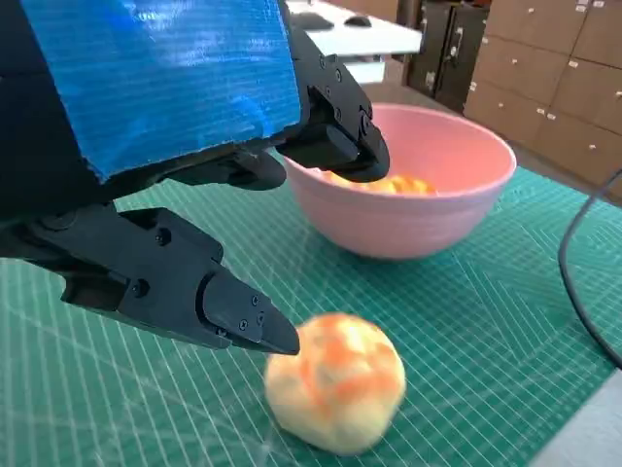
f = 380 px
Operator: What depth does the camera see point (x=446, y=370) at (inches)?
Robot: 10.0 inches
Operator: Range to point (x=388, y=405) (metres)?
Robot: 0.196 metres
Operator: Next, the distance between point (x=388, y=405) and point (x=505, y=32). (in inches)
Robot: 101.8 inches
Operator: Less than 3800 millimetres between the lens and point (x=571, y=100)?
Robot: yes
